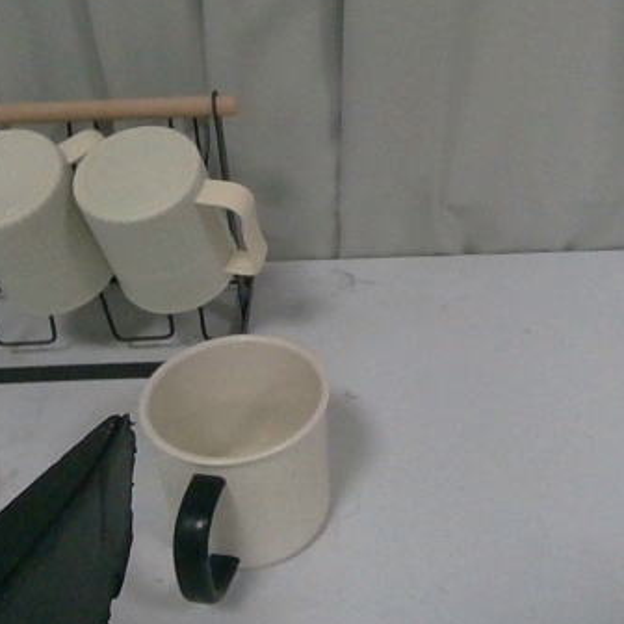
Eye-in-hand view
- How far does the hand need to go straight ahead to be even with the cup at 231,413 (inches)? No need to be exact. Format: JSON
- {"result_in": 10}
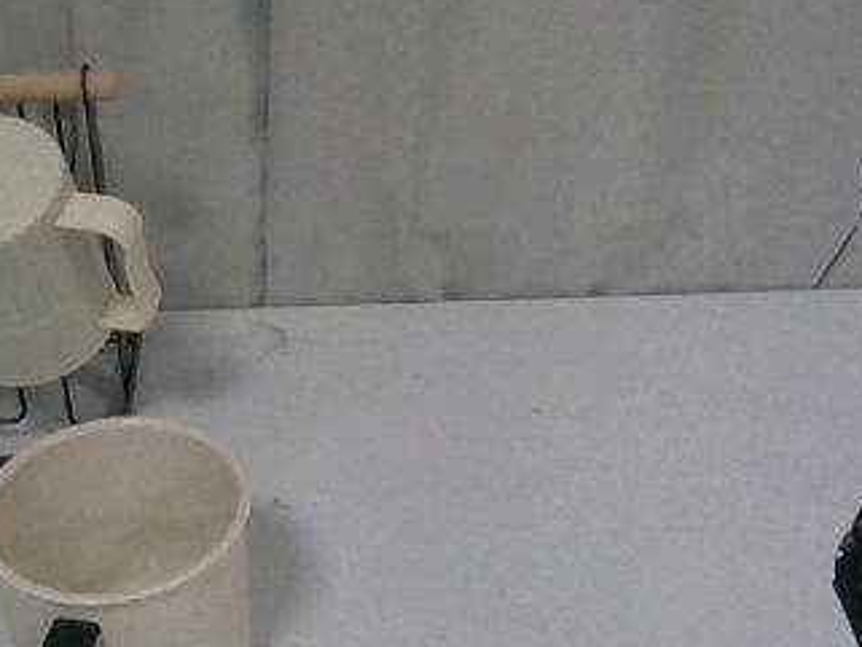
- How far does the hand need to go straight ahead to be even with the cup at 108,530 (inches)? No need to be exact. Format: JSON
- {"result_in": 10}
